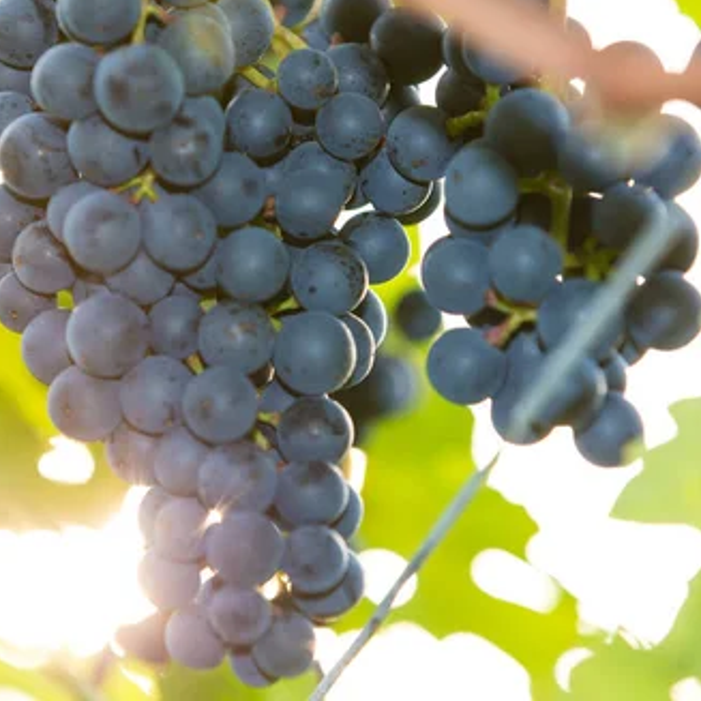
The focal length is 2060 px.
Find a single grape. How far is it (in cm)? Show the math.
Position in the image: (138, 88)
Endpoints: (106, 56), (172, 118)
Span in pixels = sqrt((172 - 106)^2 + (118 - 56)^2) = 91 px
True span: about 1.5 cm
Distance = focal length * true span / span in pixels = 2060 * 1.5 / 91 = 34.0 cm
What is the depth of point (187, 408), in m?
0.371
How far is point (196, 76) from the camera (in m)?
0.357
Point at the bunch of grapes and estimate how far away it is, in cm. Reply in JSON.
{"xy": [543, 245], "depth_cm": 36.0}
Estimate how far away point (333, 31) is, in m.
0.400
